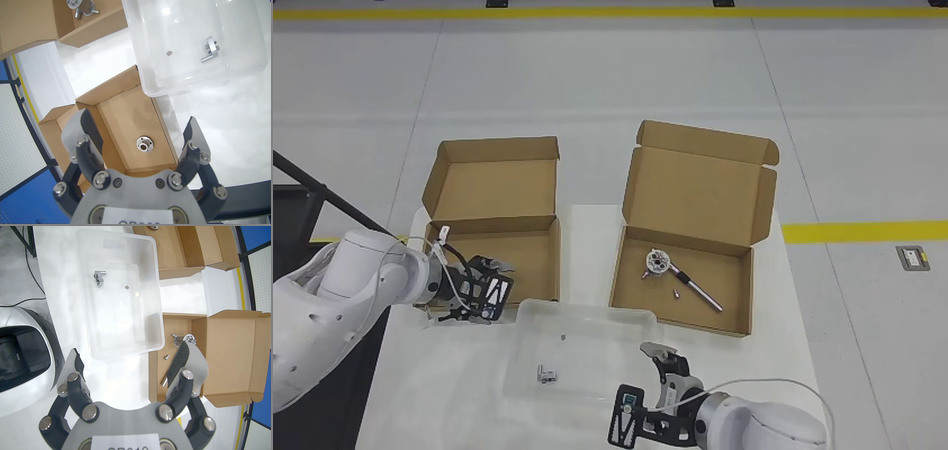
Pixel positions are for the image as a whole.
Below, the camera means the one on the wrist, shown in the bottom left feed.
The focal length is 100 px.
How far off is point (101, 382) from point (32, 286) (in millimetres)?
881

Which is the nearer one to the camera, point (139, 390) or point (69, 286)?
point (69, 286)

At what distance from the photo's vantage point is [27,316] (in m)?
0.491

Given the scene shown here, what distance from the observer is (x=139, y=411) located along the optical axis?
0.188 ft

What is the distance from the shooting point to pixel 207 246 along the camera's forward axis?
386mm

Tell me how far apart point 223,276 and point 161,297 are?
1.370 m

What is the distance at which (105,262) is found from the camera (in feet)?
1.026

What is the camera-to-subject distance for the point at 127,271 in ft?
1.099

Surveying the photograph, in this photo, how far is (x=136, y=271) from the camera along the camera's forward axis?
0.339 meters

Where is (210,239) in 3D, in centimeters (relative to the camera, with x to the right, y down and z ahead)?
(35.3, -43.6, 39.7)

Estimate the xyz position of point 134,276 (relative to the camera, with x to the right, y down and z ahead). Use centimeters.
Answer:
(0.5, -20.7, 34.3)

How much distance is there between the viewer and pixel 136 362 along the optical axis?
14.56 inches

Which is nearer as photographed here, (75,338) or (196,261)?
(75,338)

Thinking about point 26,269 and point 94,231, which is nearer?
point 94,231

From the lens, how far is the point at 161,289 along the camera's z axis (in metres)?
0.378

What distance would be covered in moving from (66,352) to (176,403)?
0.332 m

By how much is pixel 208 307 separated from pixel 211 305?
5.4 centimetres
